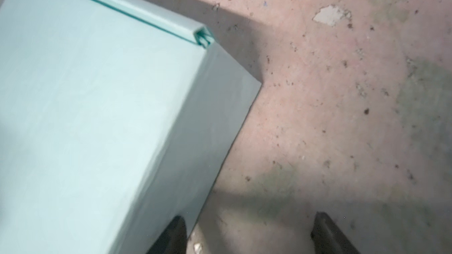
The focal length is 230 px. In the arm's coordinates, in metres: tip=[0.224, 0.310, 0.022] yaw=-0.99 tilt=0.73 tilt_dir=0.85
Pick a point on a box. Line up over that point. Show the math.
Box: pixel (92, 115)
Where the gripper would land: (248, 220)
Error right in the image ≈ -0.052 m
Error up in the image ≈ 0.041 m
Image right, in the arm's axes = (cos(yaw), sin(yaw)) = (cos(-0.99), sin(-0.99)) = (0.549, -0.836)
Image up, in the arm's axes = (-sin(yaw), cos(yaw)) = (0.836, 0.549)
Move = error right × image right + error up × image up = -0.052 × (0.549, -0.836) + 0.041 × (0.836, 0.549) = (0.006, 0.066) m
Goal = tip + move = (0.224, 0.310) + (0.006, 0.066) = (0.230, 0.376) m
Length of the move = √(0.006² + 0.066²) = 0.066 m
Lined up before the move (within 0.02 m)? 0.066 ≥ 0.02, so no
